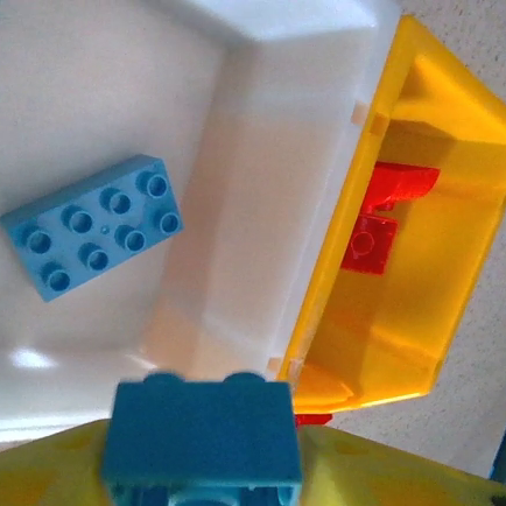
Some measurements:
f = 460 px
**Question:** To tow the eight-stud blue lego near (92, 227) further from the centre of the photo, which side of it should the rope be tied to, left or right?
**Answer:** Left.

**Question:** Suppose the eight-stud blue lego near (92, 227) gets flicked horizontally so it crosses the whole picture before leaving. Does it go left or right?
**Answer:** Right.

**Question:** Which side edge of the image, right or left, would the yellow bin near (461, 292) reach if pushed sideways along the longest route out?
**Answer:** Left.

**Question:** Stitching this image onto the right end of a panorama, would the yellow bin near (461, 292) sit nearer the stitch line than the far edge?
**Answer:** No.

